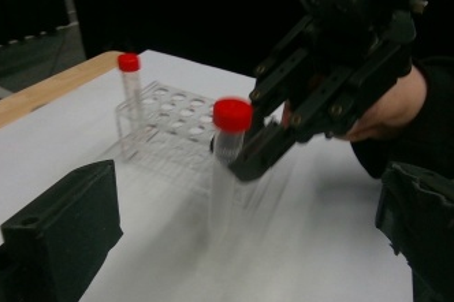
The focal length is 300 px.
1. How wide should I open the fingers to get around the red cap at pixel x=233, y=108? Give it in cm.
2.0 cm
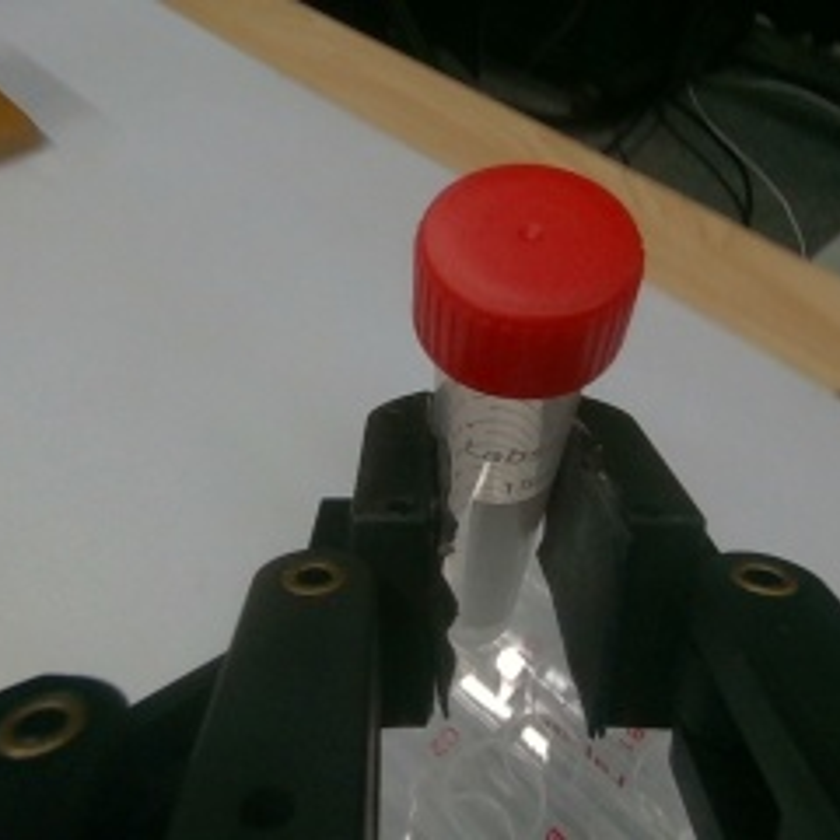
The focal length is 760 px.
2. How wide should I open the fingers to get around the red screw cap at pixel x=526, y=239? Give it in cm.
1.9 cm
